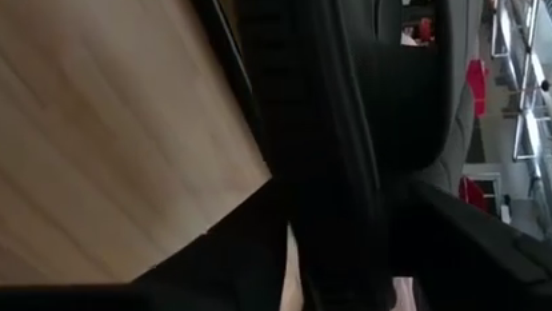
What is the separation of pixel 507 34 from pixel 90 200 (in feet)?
16.394

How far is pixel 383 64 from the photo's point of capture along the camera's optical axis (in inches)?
3.81

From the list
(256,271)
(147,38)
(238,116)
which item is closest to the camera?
(256,271)

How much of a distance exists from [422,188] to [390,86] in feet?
0.080

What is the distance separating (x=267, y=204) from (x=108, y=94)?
8.92 inches

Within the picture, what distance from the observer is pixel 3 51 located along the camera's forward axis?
0.217m

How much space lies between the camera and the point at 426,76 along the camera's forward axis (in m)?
0.097

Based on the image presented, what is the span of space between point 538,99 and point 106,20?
191.57 inches

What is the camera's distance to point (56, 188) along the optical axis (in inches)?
9.72

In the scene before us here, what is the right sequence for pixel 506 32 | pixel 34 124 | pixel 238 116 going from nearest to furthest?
pixel 34 124
pixel 238 116
pixel 506 32

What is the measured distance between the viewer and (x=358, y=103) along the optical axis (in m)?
0.076

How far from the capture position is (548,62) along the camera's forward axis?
4156 mm

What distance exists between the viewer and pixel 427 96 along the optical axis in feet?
0.317

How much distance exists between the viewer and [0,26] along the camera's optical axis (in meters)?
0.216

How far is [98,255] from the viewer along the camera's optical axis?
275 mm

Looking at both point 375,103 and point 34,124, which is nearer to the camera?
point 375,103

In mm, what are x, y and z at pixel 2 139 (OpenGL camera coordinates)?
(-132, 8, -217)

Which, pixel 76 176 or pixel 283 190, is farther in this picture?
pixel 76 176

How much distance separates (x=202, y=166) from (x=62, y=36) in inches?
6.77

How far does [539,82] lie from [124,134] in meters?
4.885

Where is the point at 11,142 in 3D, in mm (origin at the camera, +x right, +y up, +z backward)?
(-130, 7, -222)

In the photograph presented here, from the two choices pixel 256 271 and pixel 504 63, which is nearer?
pixel 256 271

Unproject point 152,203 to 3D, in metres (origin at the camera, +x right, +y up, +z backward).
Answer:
(-0.090, -0.035, -0.326)
